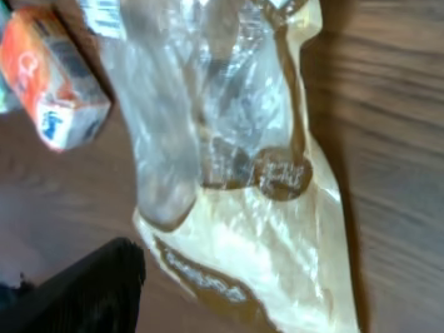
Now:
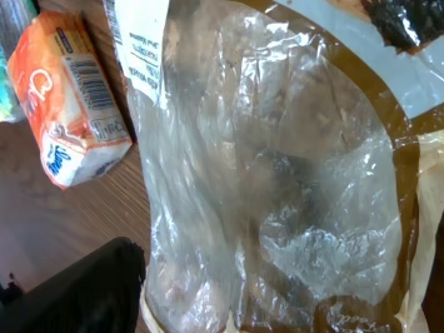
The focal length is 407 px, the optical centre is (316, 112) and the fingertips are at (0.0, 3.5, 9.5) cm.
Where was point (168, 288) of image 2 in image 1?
[153, 194]
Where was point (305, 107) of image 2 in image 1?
[214, 14]
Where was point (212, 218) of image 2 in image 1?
[172, 117]
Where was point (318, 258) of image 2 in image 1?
[243, 119]
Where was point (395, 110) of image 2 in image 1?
[268, 4]
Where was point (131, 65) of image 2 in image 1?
[99, 19]
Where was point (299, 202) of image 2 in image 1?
[224, 83]
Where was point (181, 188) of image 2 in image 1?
[148, 99]
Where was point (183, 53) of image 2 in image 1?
out of view
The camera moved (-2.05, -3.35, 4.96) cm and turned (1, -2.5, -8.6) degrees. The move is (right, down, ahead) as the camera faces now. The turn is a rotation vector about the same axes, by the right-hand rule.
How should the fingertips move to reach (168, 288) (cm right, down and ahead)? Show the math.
Same point in image 1: (153, 194)
Lens distortion: small
With the camera's turn undone = (153, 194) rotated by (-1, 2.5, 8.6) degrees = (162, 176)
Disparity in y = 176 - 288 = -112 px
Pixels from centre = 176 - 112 = 64 px
Depth = (focal length * move down - pixels from centre * move ahead) / disparity = (407 * (-3.35) - 64 * 4.96) / (-112) = (-1363.45 - 317.44) / (-112) = -1680.89 / (-112) = 15.0 cm
Right of the camera = (x - centre x) * depth / focal length = (168 - 316) * 15.0 / 407 = -5.5 cm
Down from the camera = (y - centre y) * depth / focal length = (288 - 112) * 15.0 / 407 = 6.5 cm
Offset = (right, down, depth) - fingertips = (-5.5, 6.5, 15.0) - (0.0, 3.5, 9.5) = (-5.5, 3.0, 5.5) cm
If I closed now, would that point be between the fingertips? no
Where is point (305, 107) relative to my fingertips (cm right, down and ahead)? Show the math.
Same point in image 1: (214, 14)
Lens distortion: small
With the camera's turn undone = (214, 14) rotated by (-1, 2.5, 8.6) degrees = (248, 10)
Disparity in y = 10 - 107 = -97 px
Pixels from centre = 10 - 112 = -102 px
Depth = (focal length * move down - pixels from centre * move ahead) / disparity = (407 * (-3.35) - (-102) * 4.96) / (-97) = (-1363.45 - (-505.92)) / (-97) = -857.53 / (-97) = 8.8 cm
Right of the camera = (x - centre x) * depth / focal length = (305 - 316) * 8.8 / 407 = -0.2 cm
Down from the camera = (y - centre y) * depth / focal length = (107 - 112) * 8.8 / 407 = -0.1 cm
Offset = (right, down, depth) - fingertips = (-0.2, -0.1, 8.8) - (0.0, 3.5, 9.5) = (-0.2, -3.6, -0.7) cm
If I closed now, would that point be between the fingertips? no
